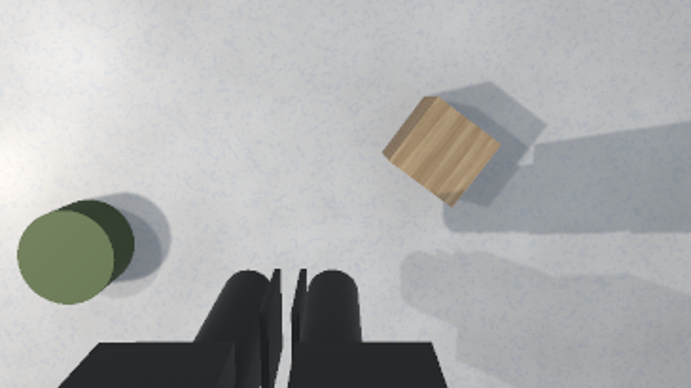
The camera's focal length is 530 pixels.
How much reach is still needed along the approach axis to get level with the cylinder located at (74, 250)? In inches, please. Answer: 2.3 in ahead.
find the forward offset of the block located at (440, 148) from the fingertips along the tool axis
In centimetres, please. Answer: 5.3 cm.
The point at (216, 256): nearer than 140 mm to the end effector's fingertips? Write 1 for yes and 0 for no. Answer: 1
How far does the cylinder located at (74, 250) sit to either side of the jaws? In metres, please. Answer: Just about 0.087 m to the left.
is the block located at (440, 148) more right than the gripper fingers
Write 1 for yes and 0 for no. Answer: 1
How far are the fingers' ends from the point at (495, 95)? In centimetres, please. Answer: Approximately 12.3 cm.
